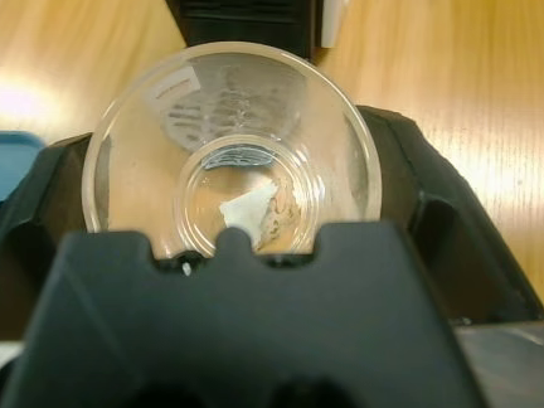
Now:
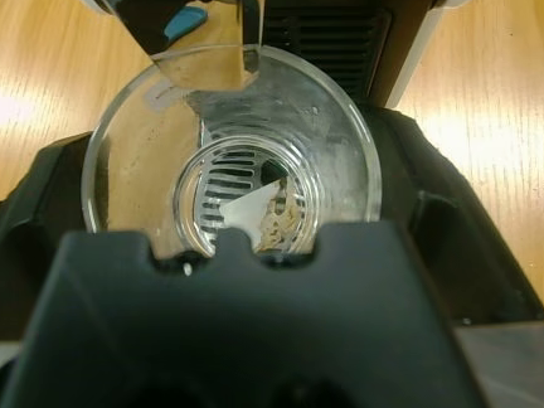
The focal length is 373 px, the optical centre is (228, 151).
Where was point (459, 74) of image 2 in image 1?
[387, 33]
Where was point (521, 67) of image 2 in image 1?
[435, 30]
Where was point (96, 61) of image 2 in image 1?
[113, 10]
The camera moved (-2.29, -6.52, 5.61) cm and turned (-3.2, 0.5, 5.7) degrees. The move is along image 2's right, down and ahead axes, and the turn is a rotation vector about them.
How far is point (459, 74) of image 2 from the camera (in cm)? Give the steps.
Same point in image 1: (387, 33)
Lens distortion: small
Without the rotation = (387, 33) rotated by (3.2, -0.5, -5.7) degrees = (373, -5)
Disparity in x = 373 - 459 = -86 px
Pixels from centre = 373 - 228 = 145 px
Depth = (focal length × move right - pixels from centre × move ahead) / disparity = (373 × (-2.29) - 145 × 5.61) / (-86) = (-854.17 - 813.45) / (-86) = -1667.62 / (-86) = 19.4 cm
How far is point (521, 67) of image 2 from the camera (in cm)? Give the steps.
Same point in image 1: (435, 30)
Lens distortion: small
Without the rotation = (435, 30) rotated by (3.2, -0.5, -5.7) degrees = (421, -13)
Disparity in x = 421 - 521 = -100 px
Pixels from centre = 421 - 228 = 193 px
Depth = (focal length × move right - pixels from centre × move ahead) / disparity = (373 × (-2.29) - 193 × 5.61) / (-100) = (-854.17 - 1082.73) / (-100) = -1936.9 / (-100) = 19.4 cm
